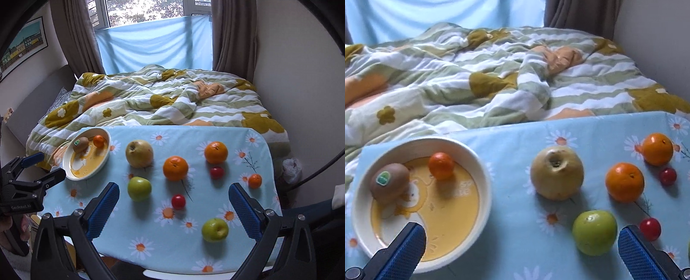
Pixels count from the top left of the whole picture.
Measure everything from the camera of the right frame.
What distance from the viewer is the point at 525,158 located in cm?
35.0

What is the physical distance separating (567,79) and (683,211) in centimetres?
68.5

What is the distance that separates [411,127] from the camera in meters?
0.646

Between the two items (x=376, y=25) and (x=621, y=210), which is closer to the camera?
(x=621, y=210)

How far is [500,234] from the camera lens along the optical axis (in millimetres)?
266

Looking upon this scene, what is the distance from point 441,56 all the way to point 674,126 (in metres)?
0.917

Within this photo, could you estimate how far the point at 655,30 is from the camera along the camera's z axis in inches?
35.92

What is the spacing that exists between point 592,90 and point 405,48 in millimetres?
762

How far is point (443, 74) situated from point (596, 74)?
0.599 meters

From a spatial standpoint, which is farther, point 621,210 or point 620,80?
point 620,80

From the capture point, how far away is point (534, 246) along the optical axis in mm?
256

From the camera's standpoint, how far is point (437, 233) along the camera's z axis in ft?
0.835

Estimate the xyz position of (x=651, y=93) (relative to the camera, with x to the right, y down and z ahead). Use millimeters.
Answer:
(447, -166, 666)

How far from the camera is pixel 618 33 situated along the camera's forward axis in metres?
1.236

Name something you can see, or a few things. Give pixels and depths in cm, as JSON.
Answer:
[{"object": "kiwi", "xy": [390, 180], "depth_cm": 26.7}, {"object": "pear", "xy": [557, 173], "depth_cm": 26.7}, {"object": "plate", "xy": [484, 192], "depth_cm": 27.8}]

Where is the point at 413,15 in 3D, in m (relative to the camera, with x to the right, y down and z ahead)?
(-0.661, -0.808, 1.200)

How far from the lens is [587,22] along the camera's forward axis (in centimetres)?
132.6

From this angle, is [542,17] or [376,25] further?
[542,17]
